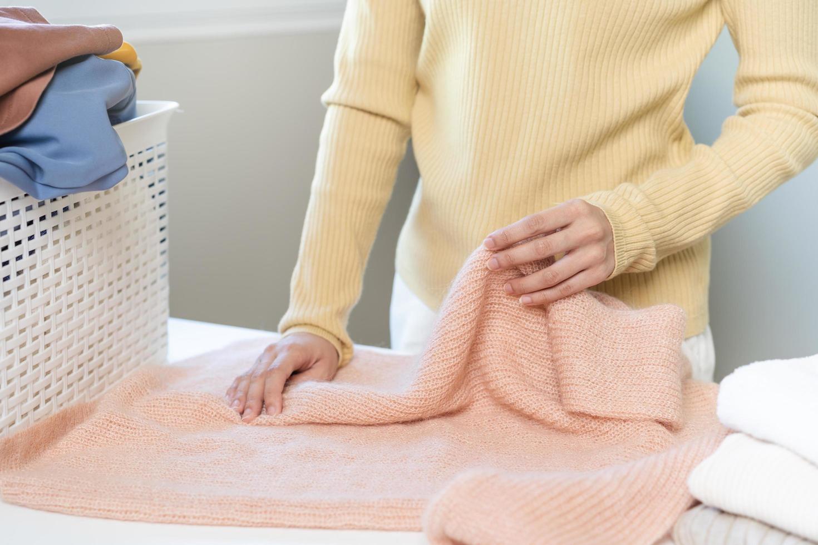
depth of the white pants: 1.28 metres
